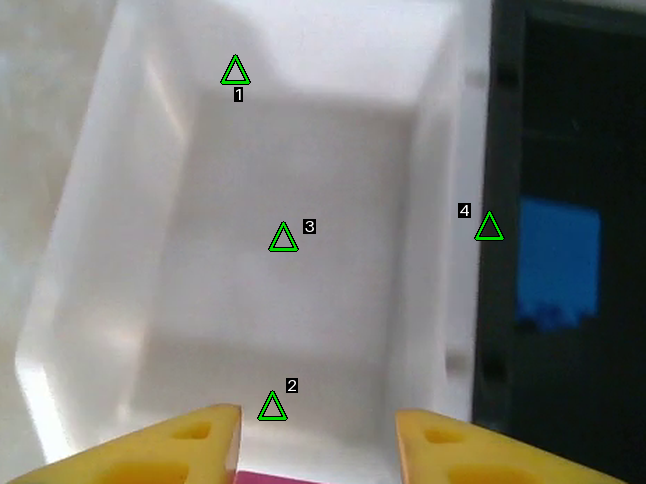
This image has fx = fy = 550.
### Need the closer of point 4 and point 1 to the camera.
point 4

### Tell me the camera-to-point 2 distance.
roughly 21.9 cm

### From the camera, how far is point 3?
roughly 23.7 cm

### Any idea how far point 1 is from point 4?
roughly 12.9 cm

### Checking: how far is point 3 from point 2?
roughly 7.0 cm

